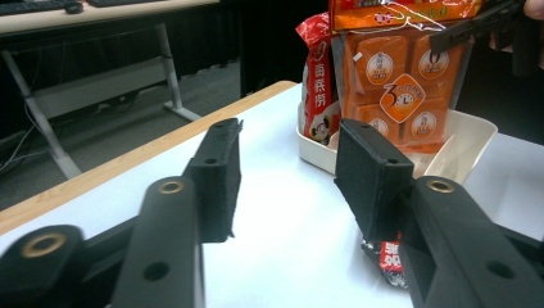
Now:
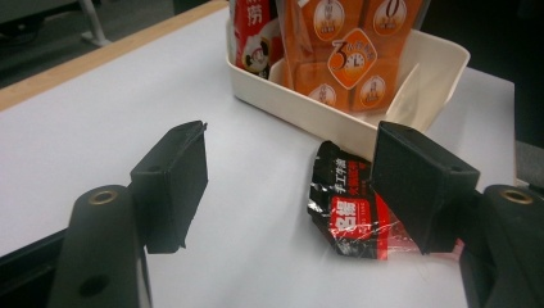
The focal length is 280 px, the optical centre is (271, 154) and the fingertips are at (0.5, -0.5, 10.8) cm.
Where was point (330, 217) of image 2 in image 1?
[380, 255]
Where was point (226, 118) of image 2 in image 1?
[293, 175]
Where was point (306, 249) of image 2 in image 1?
[360, 278]
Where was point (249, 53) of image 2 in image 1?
[315, 126]
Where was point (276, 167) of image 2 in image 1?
[336, 214]
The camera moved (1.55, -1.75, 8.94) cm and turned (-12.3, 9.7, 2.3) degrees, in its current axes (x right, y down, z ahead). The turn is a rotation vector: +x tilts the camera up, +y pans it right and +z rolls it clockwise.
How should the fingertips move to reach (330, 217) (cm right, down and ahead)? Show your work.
In image 1: (380, 255)
Lens distortion: small
Without the rotation = (380, 255) rotated by (12.3, -9.7, -2.3) degrees = (327, 185)
Parallax in y = 185 - 217 = -32 px
Pixels from centre = 185 - 154 = 31 px
Depth = (focal length * move down - pixels from centre * move ahead) / parallax = (280 * (-1.75) - 31 * 8.94) / (-32) = (-490 - 277.14) / (-32) = -767.14 / (-32) = 24.0 cm
Right of the camera = (x - centre x) * depth / focal length = (330 - 271) * 24.0 / 280 = 5.1 cm
Down from the camera = (y - centre y) * depth / focal length = (217 - 154) * 24.0 / 280 = 5.4 cm
Offset = (right, down, depth) - fingertips = (5.1, 5.4, 24.0) - (0.5, -0.5, 10.8) = (4.6, 5.9, 13.2) cm
Would the fingertips close on that exact spot? no
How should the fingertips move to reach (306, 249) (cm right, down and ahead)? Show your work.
In image 1: (360, 278)
Lens distortion: small
Without the rotation = (360, 278) rotated by (12.3, -9.7, -2.3) degrees = (309, 206)
Parallax in y = 206 - 249 = -43 px
Pixels from centre = 206 - 154 = 52 px
Depth = (focal length * move down - pixels from centre * move ahead) / parallax = (280 * (-1.75) - 52 * 8.94) / (-43) = (-490 - 464.88) / (-43) = -954.88 / (-43) = 22.2 cm
Right of the camera = (x - centre x) * depth / focal length = (306 - 271) * 22.2 / 280 = 2.8 cm
Down from the camera = (y - centre y) * depth / focal length = (249 - 154) * 22.2 / 280 = 7.5 cm
Offset = (right, down, depth) - fingertips = (2.8, 7.5, 22.2) - (0.5, -0.5, 10.8) = (2.3, 8.0, 11.4) cm
Would the fingertips close on that exact spot? no
